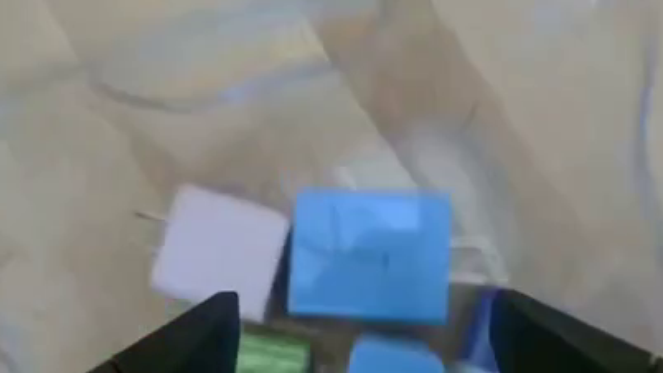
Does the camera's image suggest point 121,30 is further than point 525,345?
Yes

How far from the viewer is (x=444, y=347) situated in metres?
0.198

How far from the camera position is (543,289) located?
0.199 meters

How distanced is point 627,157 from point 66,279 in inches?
8.86

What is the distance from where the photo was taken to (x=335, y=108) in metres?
0.215

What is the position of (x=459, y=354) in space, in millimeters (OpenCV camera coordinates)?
(47, 62, 195)

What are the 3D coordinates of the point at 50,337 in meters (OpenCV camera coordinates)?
(-0.115, 0.062, 0.212)

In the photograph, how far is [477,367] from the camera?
6.67 inches

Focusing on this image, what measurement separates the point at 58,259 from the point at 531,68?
0.204 metres

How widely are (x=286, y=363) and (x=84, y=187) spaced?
0.115 meters

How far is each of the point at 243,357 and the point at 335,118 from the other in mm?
98

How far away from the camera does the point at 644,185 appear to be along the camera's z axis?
0.658ft

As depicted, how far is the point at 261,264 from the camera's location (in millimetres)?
179

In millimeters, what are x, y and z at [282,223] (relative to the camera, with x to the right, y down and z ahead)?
(-17, 13, 183)

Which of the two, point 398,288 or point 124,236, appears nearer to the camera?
point 398,288

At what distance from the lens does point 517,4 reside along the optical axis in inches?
8.46

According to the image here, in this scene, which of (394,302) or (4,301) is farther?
(4,301)

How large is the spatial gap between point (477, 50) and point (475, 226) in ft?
0.226

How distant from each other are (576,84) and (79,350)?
0.221 metres

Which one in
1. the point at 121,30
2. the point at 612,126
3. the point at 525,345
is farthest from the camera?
the point at 121,30

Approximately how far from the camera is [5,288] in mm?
217

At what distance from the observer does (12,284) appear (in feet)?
0.712

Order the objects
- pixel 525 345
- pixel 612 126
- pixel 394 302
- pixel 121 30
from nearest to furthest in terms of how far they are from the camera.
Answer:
pixel 525 345, pixel 394 302, pixel 612 126, pixel 121 30
